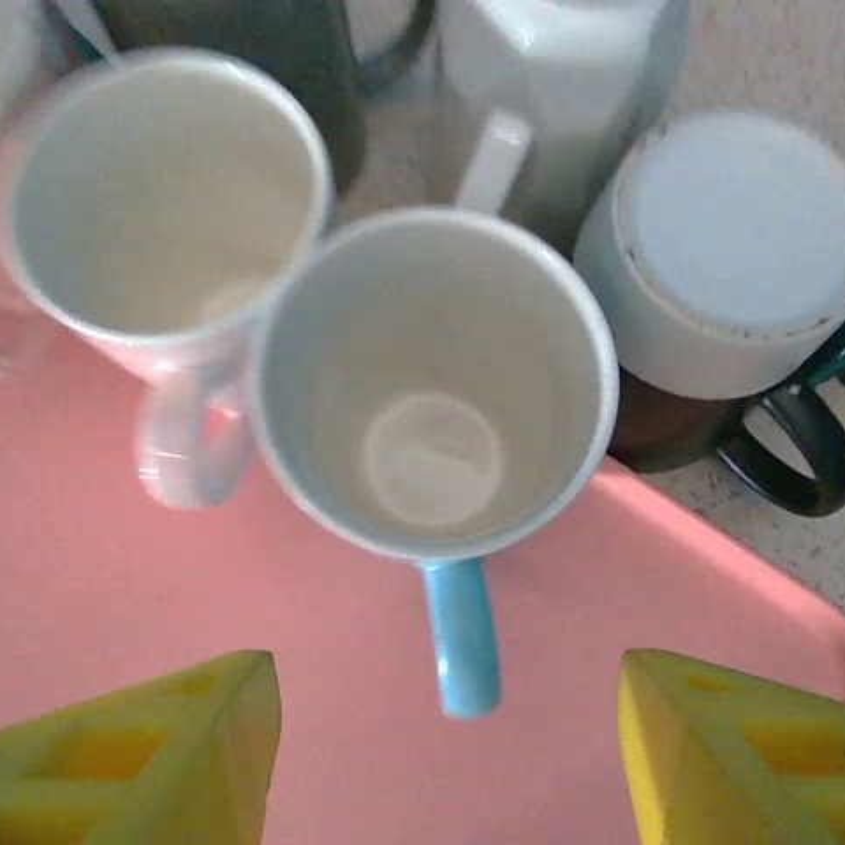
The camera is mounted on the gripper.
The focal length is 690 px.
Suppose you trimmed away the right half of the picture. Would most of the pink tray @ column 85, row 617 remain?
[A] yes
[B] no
[A] yes
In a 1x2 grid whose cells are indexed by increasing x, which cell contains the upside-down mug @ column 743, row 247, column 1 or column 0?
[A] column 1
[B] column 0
[A] column 1
